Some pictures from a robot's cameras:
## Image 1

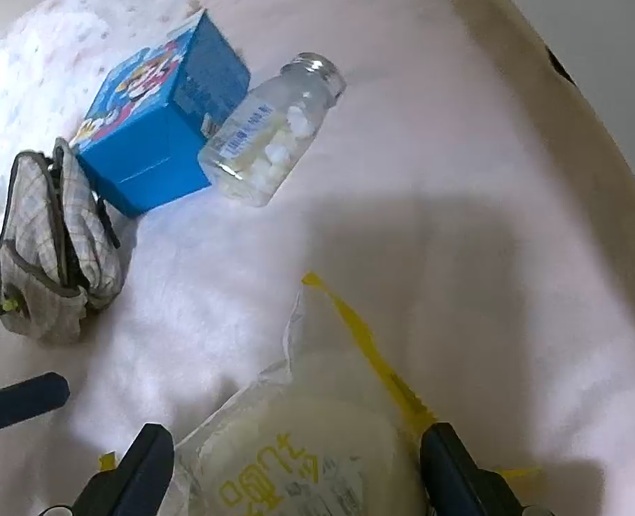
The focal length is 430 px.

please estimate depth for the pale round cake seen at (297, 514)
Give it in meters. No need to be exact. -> 0.08 meters
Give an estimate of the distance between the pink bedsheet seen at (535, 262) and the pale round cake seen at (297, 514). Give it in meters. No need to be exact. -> 0.10 meters
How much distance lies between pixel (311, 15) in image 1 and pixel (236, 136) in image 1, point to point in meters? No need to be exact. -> 0.16 meters
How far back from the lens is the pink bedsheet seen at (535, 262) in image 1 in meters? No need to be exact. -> 0.12 meters
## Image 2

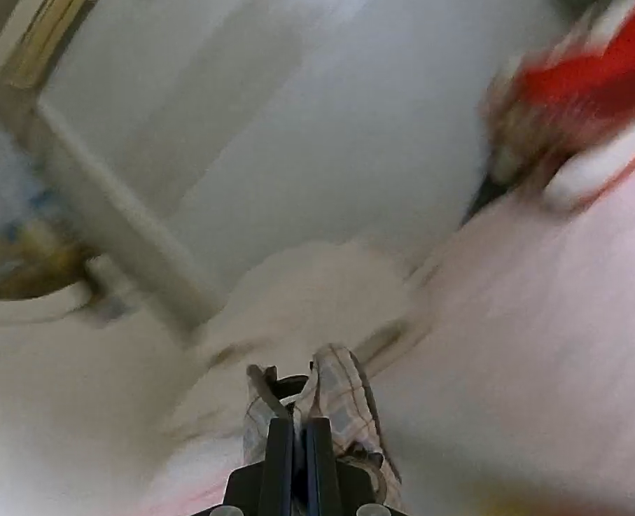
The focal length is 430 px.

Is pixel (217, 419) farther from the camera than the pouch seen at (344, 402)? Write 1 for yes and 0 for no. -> 1
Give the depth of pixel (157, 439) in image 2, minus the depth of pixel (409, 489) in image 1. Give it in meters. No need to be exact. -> 0.89 meters
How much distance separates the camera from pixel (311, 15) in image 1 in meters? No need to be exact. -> 0.28 meters
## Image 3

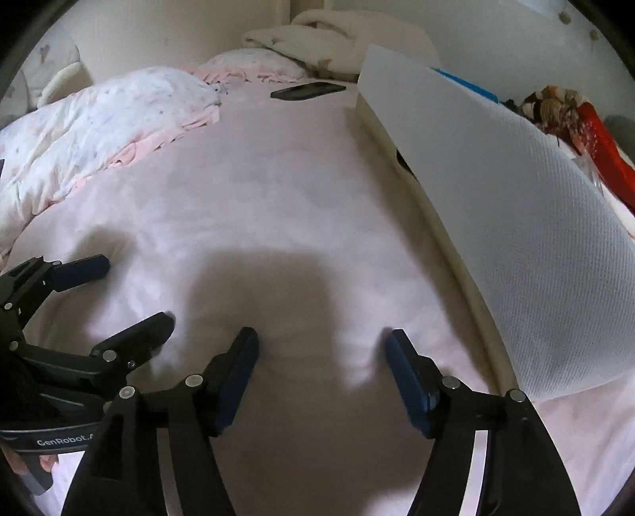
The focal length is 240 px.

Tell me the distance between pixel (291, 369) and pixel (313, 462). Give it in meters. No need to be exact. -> 0.05 meters
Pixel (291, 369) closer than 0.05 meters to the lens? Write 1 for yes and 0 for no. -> 0
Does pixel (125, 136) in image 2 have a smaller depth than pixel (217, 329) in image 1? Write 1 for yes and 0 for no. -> 0
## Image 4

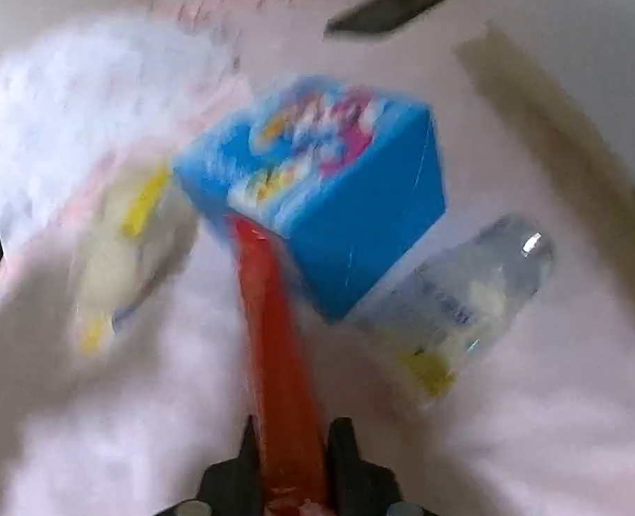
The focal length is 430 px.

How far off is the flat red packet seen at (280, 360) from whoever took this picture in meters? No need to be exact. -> 0.11 meters
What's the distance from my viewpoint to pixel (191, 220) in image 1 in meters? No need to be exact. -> 0.21 meters
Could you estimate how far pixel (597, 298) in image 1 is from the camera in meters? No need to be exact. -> 0.11 meters
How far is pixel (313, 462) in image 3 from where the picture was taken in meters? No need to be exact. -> 0.09 meters
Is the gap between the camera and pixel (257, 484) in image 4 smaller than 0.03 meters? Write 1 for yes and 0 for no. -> 0
